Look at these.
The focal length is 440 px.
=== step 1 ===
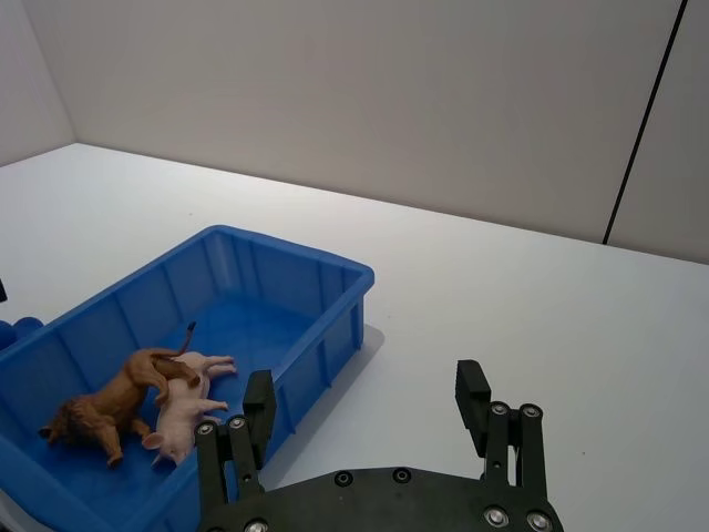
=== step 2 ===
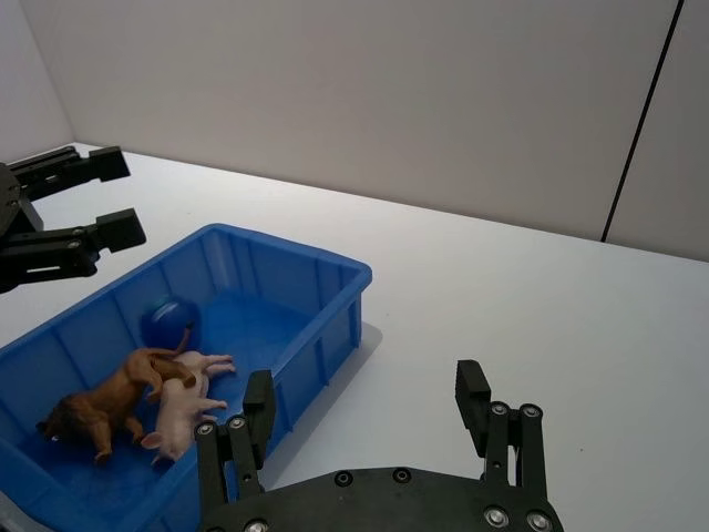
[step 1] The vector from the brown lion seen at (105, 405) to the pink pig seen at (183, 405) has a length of 50mm.
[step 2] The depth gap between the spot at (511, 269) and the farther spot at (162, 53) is 192mm.
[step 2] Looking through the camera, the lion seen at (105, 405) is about 285mm away.
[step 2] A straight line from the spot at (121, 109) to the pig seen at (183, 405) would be 657mm long.
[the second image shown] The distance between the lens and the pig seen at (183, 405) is 289mm.
